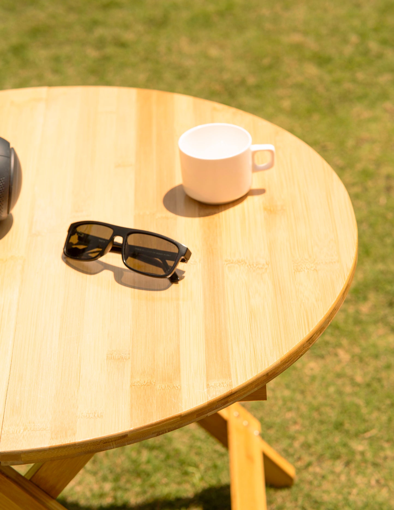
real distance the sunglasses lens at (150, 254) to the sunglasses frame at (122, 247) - 35 mm.
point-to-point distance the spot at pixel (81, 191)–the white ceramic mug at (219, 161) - 196 mm.
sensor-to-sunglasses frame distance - 918 mm.
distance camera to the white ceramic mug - 920 mm.
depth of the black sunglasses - 920 mm.
